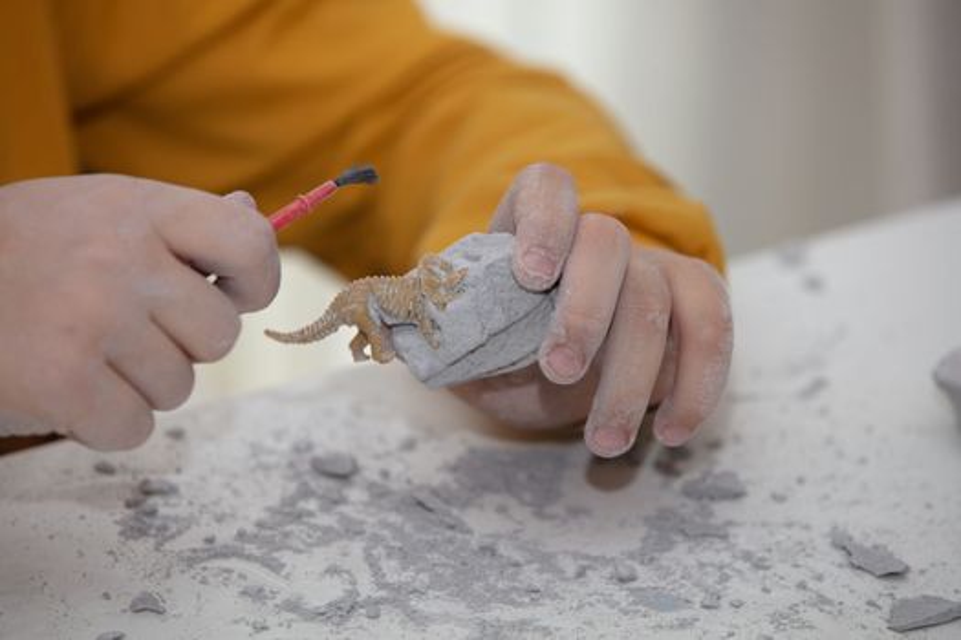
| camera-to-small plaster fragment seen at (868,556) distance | 44.7 centimeters |
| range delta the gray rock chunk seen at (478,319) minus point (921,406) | -7.8 centimeters |
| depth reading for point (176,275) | 41.1 centimeters |
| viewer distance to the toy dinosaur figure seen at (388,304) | 45.0 centimeters |
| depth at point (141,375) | 41.5 centimeters |
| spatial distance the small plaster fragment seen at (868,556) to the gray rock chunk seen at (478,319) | 11.5 centimeters |
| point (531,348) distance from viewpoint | 46.1 centimeters |
